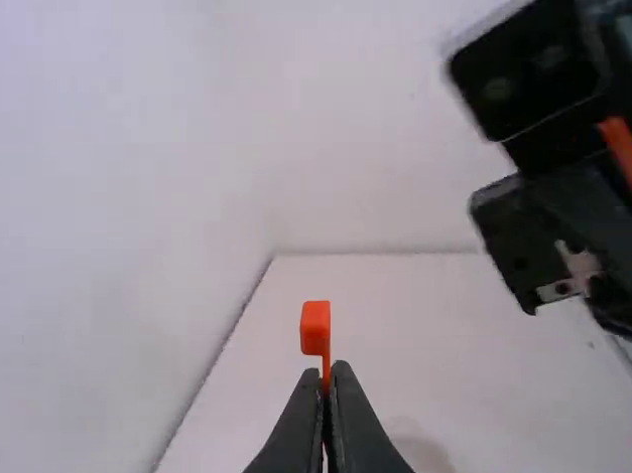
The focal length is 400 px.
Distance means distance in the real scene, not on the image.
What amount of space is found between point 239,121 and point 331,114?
8.20 inches

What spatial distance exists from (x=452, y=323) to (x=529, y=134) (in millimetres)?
630

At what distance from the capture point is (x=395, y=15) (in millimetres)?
773

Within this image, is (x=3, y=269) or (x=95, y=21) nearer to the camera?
(x=3, y=269)

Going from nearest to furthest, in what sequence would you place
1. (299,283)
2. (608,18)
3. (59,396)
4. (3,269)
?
(608,18) → (3,269) → (59,396) → (299,283)

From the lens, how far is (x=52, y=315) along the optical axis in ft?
1.351

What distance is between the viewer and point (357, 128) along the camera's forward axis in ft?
2.904

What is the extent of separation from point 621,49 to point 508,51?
3.8 centimetres

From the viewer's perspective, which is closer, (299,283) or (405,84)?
(405,84)

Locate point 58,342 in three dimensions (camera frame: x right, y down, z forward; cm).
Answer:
(-27.1, 11.2, 41.6)

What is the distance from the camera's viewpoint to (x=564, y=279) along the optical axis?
16.3 centimetres

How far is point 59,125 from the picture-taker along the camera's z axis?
43.8 cm

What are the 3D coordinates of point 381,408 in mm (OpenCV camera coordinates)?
(97, 253, 572)

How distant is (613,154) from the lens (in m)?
0.132

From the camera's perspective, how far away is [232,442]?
553 mm

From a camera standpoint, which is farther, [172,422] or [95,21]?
[172,422]

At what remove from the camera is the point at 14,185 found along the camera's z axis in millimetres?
383

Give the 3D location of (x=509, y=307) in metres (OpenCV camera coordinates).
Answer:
(0.376, 0.138, 0.750)

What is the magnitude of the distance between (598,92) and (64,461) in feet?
1.768

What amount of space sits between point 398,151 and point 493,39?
31.07 inches

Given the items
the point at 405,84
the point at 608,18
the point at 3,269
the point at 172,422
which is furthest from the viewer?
the point at 405,84

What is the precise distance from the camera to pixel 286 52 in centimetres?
84.3

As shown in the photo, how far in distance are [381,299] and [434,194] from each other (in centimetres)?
28.5
